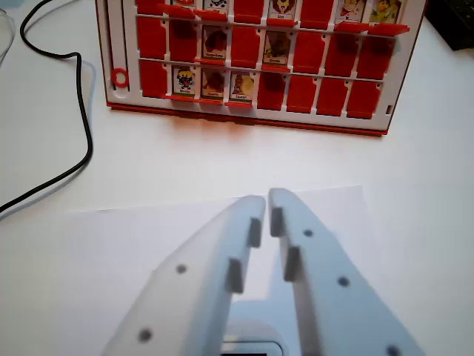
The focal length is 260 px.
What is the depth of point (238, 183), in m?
0.262
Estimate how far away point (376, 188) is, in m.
0.261
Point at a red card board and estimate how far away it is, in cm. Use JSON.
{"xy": [252, 56], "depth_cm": 25.6}
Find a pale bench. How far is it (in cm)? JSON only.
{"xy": [148, 170], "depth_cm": 26.7}
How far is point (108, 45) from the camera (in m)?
0.262
